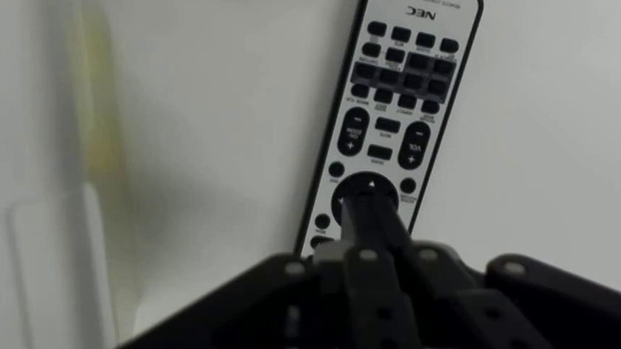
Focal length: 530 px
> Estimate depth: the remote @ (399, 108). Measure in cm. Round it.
23 centimeters
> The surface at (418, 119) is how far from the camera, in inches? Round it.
9 inches
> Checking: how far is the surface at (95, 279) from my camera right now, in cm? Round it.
13 centimeters
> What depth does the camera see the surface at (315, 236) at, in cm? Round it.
25 centimeters
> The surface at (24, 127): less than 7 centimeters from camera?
No
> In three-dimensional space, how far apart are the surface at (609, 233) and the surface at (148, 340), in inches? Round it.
10 inches
